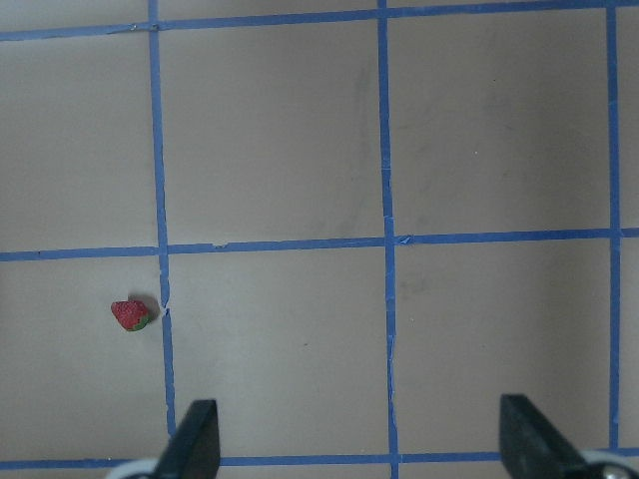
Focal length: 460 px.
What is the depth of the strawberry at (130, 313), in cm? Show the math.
Real size ≈ 3.1 cm
Opposite edges: (130, 300), (130, 330)
Size in the image = 330 − 300 = 30 px
Depth = focal length × real size / size in the image = 460 × 3.1 / 30 = 47.5 cm
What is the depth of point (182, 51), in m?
0.487
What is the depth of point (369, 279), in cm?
49.5
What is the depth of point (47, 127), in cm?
49.7
